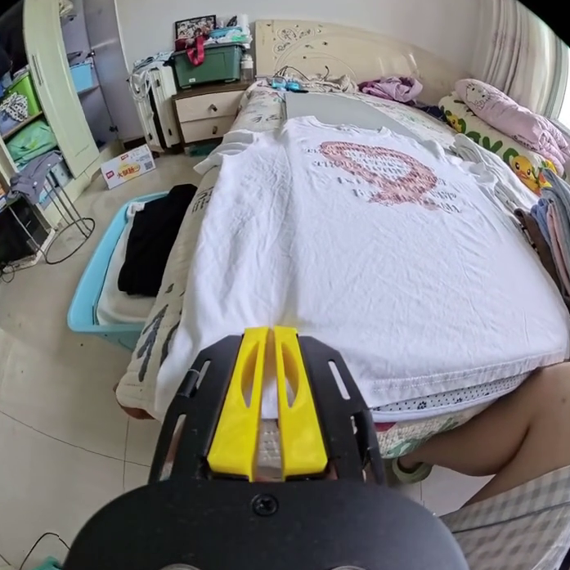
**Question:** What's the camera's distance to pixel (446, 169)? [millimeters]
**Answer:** 428 millimeters

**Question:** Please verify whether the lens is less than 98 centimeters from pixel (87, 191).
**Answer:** no

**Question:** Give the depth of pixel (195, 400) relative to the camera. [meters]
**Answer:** 0.071 meters

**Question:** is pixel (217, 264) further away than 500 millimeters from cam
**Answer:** no

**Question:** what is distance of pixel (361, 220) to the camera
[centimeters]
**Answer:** 25.1 centimeters

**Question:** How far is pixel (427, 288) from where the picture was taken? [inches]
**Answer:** 7.7 inches

